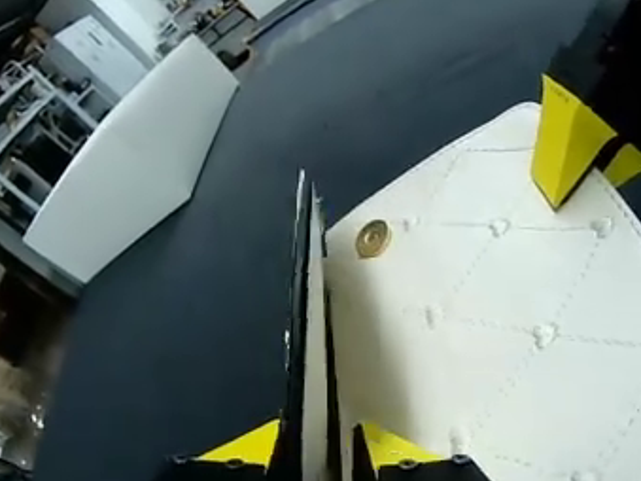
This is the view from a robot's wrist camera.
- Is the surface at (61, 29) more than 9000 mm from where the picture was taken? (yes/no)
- No.
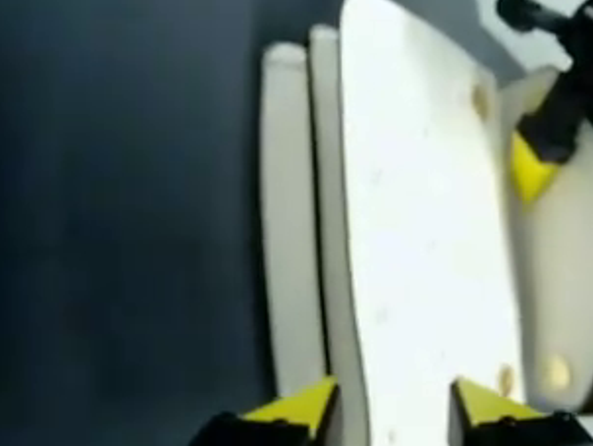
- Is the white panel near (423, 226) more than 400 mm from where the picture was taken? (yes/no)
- No.
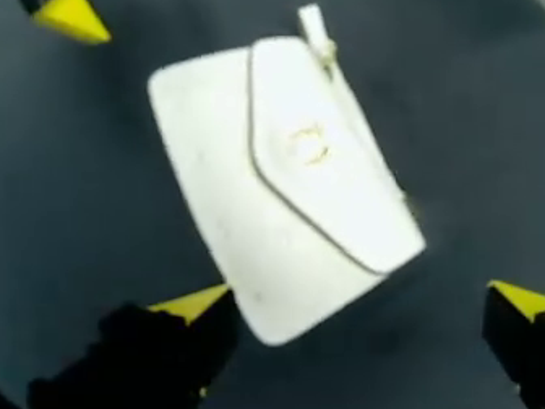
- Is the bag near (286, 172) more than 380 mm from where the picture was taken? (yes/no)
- No.
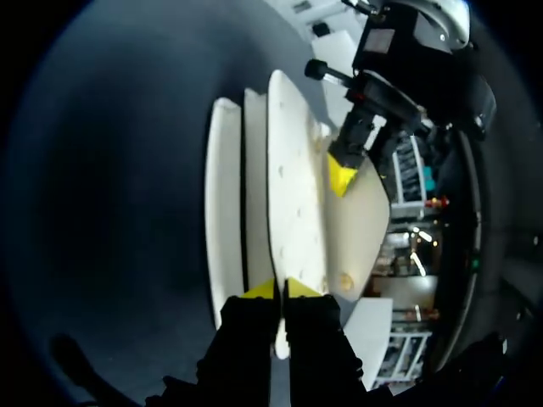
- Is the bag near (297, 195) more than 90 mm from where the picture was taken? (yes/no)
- Yes.
